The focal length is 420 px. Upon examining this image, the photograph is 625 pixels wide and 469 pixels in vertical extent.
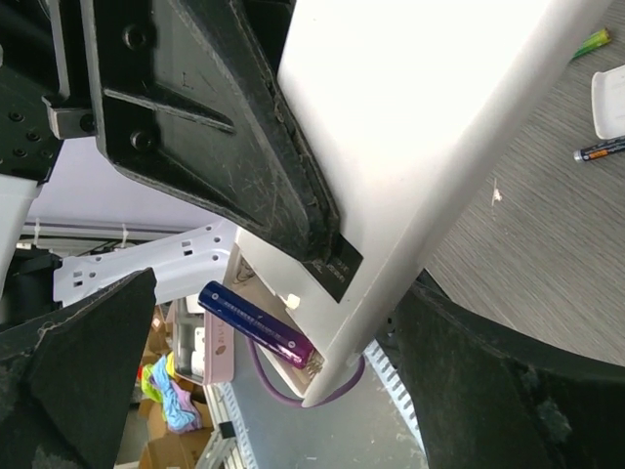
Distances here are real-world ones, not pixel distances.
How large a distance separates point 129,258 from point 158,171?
11.38 inches

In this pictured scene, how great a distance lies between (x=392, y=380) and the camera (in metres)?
0.455

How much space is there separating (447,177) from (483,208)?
33.3cm

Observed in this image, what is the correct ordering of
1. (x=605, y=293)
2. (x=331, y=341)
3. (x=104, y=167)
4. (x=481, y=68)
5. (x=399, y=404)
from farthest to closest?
(x=104, y=167) > (x=399, y=404) > (x=605, y=293) > (x=331, y=341) > (x=481, y=68)

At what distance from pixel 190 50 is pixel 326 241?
0.198ft

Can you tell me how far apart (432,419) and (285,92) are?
0.091 meters

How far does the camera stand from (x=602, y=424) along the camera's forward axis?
0.057m

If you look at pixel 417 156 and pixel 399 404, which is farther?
pixel 399 404

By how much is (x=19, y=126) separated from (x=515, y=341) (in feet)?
0.742

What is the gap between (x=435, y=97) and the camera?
7.3cm

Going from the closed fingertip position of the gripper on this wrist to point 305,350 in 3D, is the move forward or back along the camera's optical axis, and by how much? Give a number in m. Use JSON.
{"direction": "back", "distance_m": 0.021}

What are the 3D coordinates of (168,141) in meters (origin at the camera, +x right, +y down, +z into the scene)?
(-0.045, -0.029, 0.128)

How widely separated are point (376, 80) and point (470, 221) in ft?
1.121

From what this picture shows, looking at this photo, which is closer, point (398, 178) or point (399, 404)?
point (398, 178)

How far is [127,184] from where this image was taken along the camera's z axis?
656mm

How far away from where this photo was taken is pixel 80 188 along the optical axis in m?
0.623

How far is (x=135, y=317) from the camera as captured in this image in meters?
0.125

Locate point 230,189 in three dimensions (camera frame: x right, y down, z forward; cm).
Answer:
(-2.2, -1.2, 11.1)

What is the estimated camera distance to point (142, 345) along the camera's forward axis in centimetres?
13.2

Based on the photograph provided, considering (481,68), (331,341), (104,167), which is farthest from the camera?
(104,167)

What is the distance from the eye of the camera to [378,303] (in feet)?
0.321

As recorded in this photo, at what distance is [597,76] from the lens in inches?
12.37

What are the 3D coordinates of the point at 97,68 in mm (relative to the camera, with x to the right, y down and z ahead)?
(-61, -47, 114)

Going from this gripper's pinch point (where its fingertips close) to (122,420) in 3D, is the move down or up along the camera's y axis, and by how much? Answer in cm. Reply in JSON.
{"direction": "down", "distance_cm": 3.6}

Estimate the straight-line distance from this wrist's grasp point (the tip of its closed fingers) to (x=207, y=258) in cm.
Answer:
24.9

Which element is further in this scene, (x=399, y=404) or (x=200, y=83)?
(x=399, y=404)

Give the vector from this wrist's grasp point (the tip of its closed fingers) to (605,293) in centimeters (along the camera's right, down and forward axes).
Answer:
(21.7, 2.4, 15.7)
